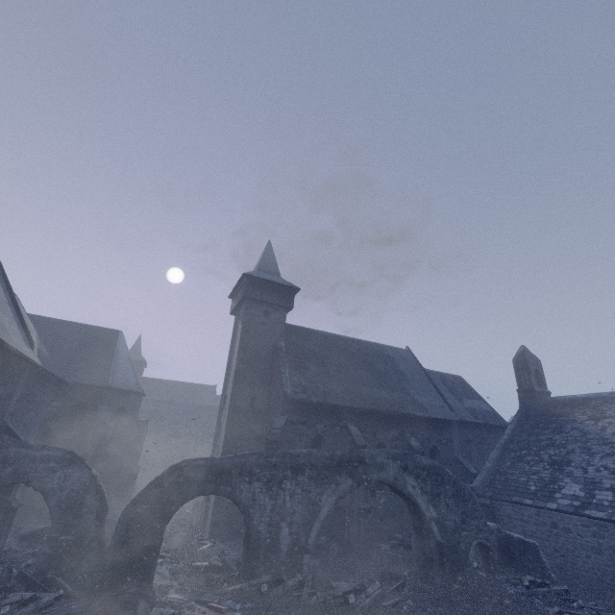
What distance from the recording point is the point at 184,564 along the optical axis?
1199 cm

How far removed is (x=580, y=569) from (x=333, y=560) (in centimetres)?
1108

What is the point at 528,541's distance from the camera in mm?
13672

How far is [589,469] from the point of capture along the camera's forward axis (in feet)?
51.2

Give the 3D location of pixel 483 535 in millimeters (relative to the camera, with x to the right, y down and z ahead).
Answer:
(8154, 10553, 14219)

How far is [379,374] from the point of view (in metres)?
22.9

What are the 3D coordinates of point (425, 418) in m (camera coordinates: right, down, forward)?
(8.06, 7.60, 21.05)

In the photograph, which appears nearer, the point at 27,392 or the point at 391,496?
the point at 27,392

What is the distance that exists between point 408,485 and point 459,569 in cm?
391

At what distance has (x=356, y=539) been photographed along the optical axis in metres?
15.3

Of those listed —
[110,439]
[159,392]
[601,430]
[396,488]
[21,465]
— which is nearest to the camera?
[21,465]

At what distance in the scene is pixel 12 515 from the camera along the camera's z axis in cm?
1129

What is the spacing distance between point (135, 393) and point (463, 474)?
76.7 feet

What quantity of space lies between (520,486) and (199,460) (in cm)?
1746

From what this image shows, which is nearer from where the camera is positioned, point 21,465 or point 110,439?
point 21,465

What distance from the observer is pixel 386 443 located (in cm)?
1911

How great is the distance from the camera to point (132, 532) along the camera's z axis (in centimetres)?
1000

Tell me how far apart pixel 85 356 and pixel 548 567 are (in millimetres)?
28443

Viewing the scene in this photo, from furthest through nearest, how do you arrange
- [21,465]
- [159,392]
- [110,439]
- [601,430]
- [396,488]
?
[159,392] > [110,439] > [601,430] > [396,488] > [21,465]

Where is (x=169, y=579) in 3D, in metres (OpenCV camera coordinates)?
(-5.04, 9.96, 11.24)

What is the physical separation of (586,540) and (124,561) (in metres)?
18.9

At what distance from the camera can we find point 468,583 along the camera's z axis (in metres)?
11.7
